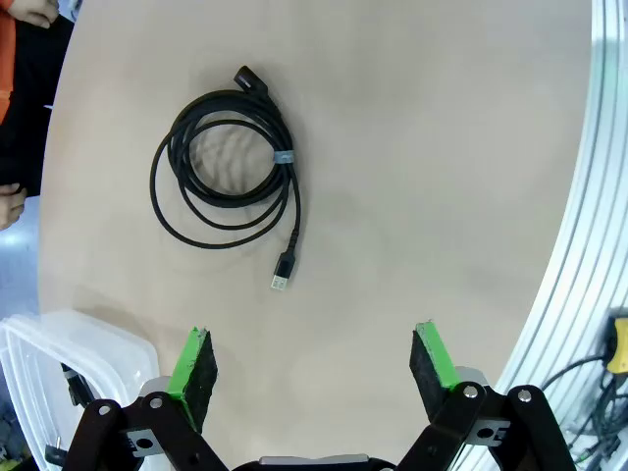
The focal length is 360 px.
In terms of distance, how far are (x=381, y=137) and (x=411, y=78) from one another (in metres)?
0.061

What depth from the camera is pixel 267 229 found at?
0.302 meters

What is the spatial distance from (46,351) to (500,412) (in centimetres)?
37.2

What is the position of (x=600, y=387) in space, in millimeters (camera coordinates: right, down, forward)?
(483, 244, 420)

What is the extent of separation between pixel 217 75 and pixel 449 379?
321mm

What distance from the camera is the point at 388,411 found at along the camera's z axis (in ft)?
1.120

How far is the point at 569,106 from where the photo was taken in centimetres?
25.4

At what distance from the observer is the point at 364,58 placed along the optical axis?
28.4cm

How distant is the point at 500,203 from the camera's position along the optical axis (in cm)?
28.5

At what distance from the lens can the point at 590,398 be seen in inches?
16.92

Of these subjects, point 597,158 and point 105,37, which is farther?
point 597,158

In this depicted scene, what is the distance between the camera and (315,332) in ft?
1.109

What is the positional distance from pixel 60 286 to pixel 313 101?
404 millimetres

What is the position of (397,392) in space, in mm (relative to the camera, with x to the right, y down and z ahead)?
(87, 153, 335)

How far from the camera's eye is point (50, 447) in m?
0.346

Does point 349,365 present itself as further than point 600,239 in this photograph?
No

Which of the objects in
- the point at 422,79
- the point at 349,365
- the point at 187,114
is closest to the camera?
the point at 422,79

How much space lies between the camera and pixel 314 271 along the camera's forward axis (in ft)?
1.072

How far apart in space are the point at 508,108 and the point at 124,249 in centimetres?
41.8

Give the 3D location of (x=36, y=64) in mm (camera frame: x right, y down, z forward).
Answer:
(-510, -328, 452)

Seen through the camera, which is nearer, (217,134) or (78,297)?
(217,134)

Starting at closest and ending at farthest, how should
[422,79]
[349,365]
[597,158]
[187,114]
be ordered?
[422,79], [187,114], [349,365], [597,158]

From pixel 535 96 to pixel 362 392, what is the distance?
13.17 inches
